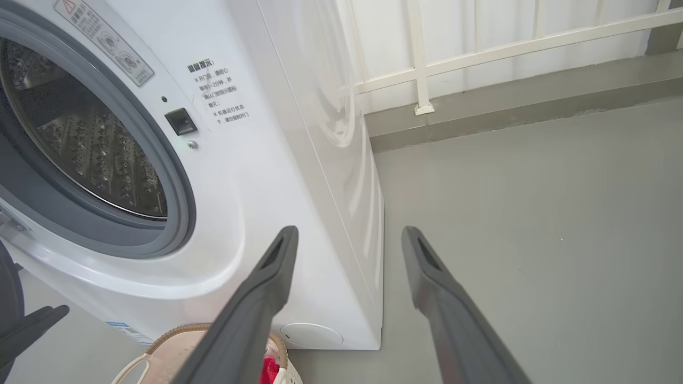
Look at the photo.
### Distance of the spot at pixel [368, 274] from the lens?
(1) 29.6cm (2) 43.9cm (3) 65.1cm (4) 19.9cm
(2)

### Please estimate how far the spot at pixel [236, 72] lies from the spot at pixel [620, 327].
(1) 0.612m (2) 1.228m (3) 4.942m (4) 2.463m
(1)

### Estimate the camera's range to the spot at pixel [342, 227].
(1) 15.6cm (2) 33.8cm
(2)

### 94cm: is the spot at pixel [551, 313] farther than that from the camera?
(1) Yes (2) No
(2)

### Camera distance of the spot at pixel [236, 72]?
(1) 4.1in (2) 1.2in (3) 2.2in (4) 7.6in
(4)

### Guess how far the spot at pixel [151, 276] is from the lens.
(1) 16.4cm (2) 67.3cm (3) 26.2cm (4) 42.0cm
(4)

